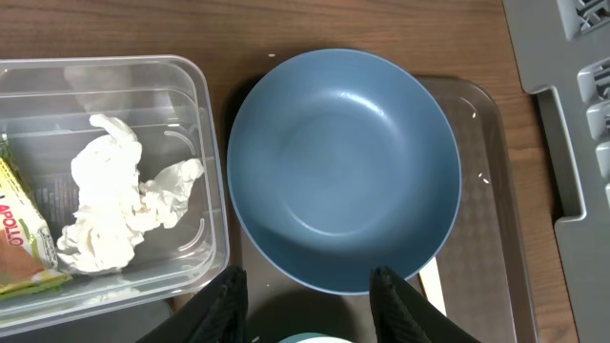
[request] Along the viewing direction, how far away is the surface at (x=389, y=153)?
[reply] 0.313 m
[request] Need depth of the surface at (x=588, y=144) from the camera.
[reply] 0.312 m
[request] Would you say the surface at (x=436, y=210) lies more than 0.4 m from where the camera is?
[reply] No
